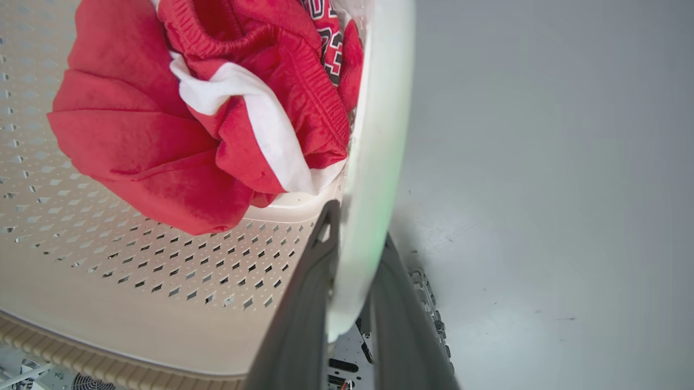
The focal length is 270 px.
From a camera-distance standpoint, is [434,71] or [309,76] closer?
[309,76]

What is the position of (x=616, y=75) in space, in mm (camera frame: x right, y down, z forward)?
(407, -173, 378)

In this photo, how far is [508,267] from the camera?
480 mm

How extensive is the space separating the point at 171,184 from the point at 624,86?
1.937 ft

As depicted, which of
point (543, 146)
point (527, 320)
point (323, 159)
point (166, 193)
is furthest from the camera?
point (527, 320)

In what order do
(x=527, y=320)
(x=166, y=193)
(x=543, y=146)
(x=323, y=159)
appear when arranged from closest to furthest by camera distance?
(x=166, y=193), (x=323, y=159), (x=543, y=146), (x=527, y=320)

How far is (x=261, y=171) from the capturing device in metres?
0.192

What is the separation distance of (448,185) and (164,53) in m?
0.419

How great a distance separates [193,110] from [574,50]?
1.684 feet

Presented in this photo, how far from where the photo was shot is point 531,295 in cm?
48.7

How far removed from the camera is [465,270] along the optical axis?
495 mm

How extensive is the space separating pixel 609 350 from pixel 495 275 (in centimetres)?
29.1

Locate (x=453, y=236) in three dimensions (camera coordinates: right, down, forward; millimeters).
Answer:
(196, 82, 480)

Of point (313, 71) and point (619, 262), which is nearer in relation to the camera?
point (313, 71)

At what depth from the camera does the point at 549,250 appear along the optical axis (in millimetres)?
459

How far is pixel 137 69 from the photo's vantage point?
0.173 metres

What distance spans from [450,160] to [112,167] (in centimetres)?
43.2

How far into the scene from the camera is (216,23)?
0.579 ft

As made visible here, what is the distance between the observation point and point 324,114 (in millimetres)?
195

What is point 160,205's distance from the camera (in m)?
0.168

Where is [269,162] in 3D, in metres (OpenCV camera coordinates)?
(-0.053, -0.020, 0.188)

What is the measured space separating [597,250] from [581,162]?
163 mm

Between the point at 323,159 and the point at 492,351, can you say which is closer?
the point at 323,159
